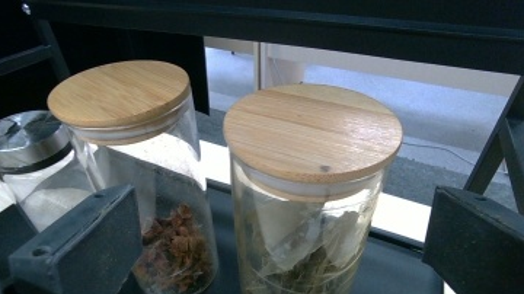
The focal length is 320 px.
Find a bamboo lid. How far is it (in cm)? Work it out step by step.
Pixel: (313, 131)
Endpoints: (224, 129), (402, 139)
Apparent size = √((402 - 224)² + (139 - 129)²) = 178 px
Actual size ≈ 6.4 cm
Depth = focal length · actual size / apparent size = 320 · 6.4 / 178 = 11.5 cm
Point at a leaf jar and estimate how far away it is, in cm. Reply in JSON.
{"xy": [312, 219], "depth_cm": 11.7}
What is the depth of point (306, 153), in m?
0.107
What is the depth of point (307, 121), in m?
0.122
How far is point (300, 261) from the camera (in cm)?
13.4
